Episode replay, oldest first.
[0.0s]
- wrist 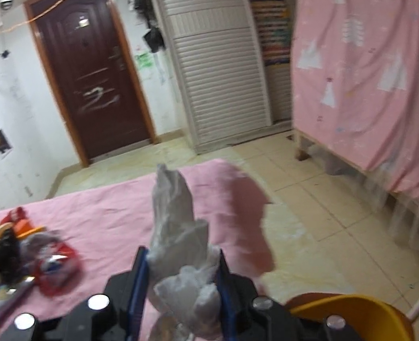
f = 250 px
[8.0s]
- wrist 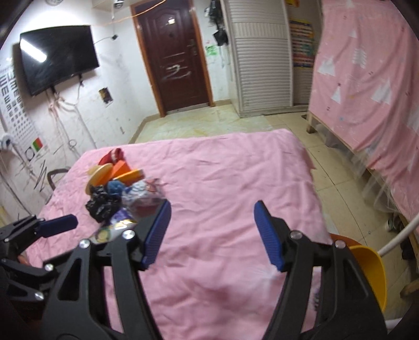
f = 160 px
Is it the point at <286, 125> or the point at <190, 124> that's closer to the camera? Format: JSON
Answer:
{"estimate": "point at <286, 125>"}
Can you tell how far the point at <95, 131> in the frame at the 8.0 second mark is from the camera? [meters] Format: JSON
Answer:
{"estimate_m": 1.23}
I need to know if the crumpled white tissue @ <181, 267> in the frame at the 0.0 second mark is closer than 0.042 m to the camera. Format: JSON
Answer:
{"estimate": false}
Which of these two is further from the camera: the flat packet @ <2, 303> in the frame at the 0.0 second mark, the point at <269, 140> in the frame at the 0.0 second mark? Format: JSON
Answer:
{"estimate": "point at <269, 140> in the frame at the 0.0 second mark"}
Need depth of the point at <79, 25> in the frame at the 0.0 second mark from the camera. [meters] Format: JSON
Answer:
{"estimate_m": 1.94}
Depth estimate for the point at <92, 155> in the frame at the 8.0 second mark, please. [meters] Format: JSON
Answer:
{"estimate_m": 0.37}
